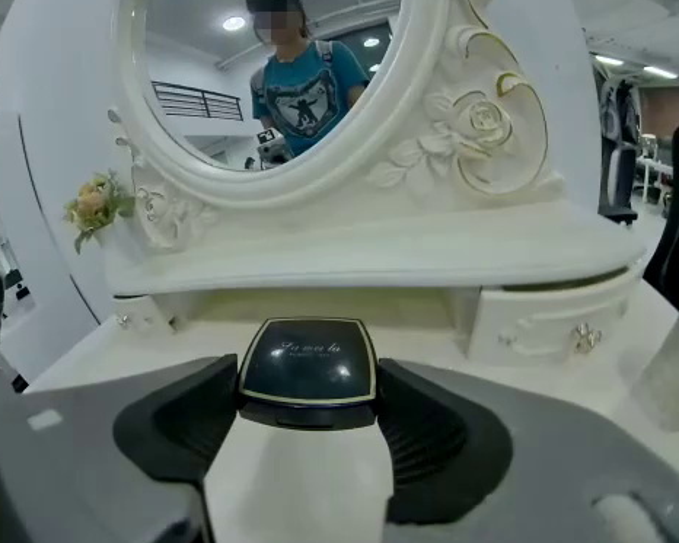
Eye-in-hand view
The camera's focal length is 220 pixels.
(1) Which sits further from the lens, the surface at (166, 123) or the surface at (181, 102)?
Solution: surface at (181, 102)
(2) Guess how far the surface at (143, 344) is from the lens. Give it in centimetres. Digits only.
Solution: 26.7
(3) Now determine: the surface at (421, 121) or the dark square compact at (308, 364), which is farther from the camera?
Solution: surface at (421, 121)
